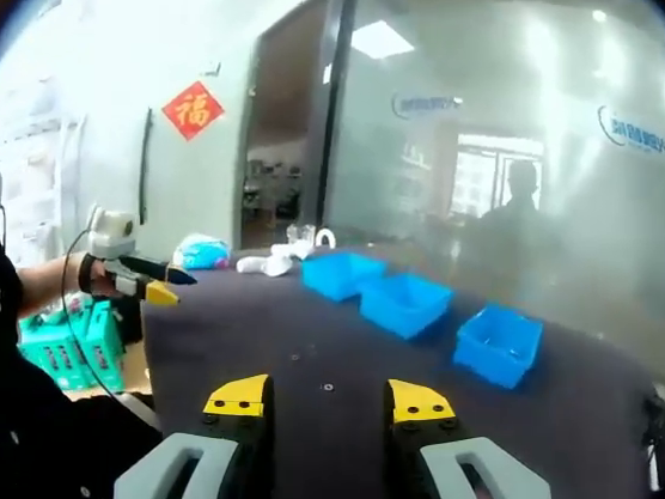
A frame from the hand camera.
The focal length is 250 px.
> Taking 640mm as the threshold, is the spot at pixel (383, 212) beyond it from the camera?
Yes
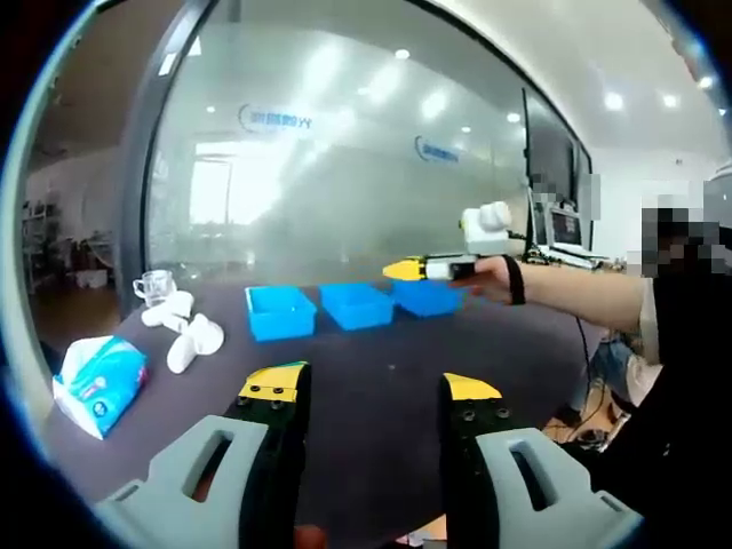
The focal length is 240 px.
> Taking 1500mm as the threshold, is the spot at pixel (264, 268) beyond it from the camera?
No
